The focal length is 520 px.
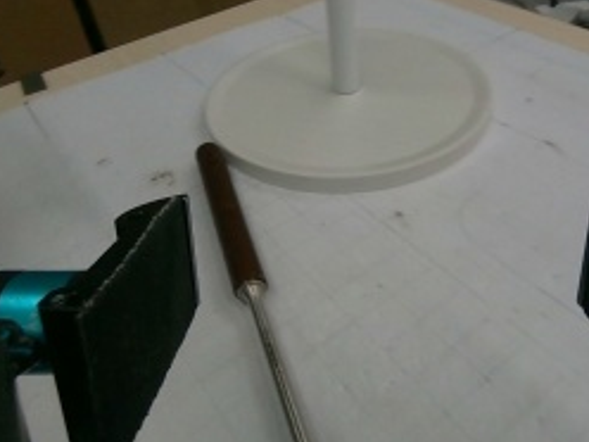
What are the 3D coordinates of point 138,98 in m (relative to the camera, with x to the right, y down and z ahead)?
(-0.124, -0.099, 0.423)

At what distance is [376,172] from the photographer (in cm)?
30.1

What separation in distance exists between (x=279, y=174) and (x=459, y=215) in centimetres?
10.9

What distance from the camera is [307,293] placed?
256 mm

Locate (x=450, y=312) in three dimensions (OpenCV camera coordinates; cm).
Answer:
(7.3, 4.3, 23.7)

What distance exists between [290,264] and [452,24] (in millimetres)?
315

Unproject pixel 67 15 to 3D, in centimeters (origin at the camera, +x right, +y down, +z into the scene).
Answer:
(-76.4, -69.8, 177.8)

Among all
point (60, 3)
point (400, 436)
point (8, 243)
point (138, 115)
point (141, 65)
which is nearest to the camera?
point (400, 436)

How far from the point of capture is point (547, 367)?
0.21m

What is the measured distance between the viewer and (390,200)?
29.6 centimetres

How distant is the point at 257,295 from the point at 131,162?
0.16 metres

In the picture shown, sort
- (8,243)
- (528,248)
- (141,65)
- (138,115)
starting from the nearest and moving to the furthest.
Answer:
(528,248), (8,243), (138,115), (141,65)

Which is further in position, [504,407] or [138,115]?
[138,115]

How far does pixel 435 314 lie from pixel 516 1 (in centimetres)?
224.9

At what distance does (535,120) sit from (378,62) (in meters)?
0.13

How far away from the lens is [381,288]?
25.2 cm

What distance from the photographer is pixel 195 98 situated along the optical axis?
41.2 cm

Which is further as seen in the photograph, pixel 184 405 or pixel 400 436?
pixel 184 405

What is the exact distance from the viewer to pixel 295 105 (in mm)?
366

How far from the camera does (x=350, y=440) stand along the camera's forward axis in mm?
202

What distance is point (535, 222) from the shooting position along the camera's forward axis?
0.886 ft

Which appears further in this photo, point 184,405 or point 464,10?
point 464,10

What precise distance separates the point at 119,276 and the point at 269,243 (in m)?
0.21
